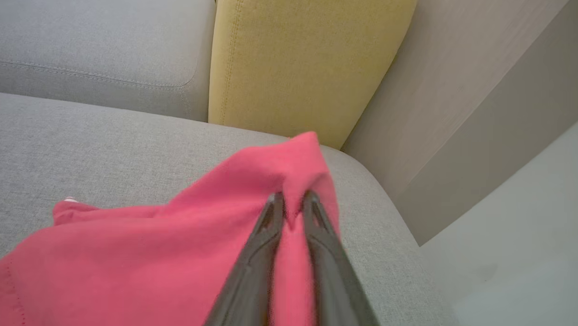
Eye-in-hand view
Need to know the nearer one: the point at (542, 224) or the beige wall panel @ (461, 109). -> The beige wall panel @ (461, 109).
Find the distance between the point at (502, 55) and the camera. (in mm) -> 291 millimetres.
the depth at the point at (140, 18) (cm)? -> 57.4 centimetres.
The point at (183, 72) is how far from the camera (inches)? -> 19.7 inches.
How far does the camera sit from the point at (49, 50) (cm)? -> 39.0 centimetres.
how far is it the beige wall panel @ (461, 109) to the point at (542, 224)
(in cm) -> 30.6 centimetres.
